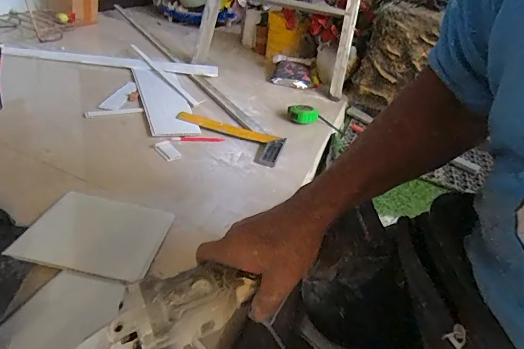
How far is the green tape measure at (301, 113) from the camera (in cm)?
109.9
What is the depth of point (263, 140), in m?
0.935
